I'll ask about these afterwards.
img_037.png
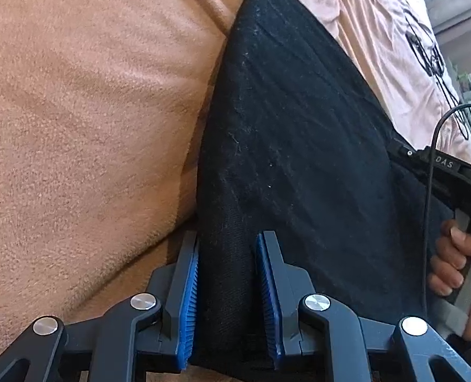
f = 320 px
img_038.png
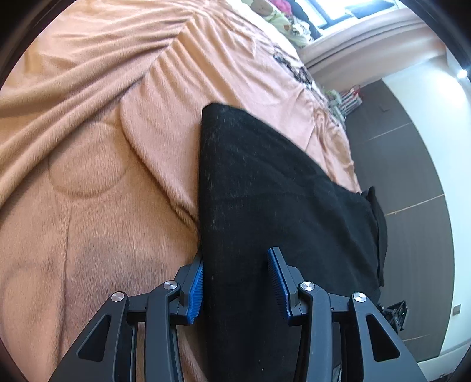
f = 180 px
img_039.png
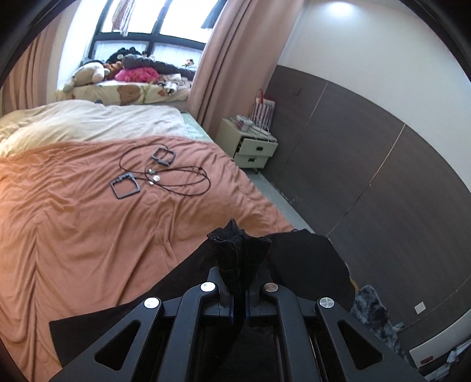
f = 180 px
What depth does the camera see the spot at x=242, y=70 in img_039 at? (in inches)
47.1

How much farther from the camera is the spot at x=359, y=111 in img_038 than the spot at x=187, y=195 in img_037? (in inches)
43.7

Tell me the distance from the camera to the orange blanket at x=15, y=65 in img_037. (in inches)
4.4

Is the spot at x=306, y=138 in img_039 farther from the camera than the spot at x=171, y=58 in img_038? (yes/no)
yes

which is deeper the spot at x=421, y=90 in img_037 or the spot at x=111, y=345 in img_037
spot at x=421, y=90 in img_037

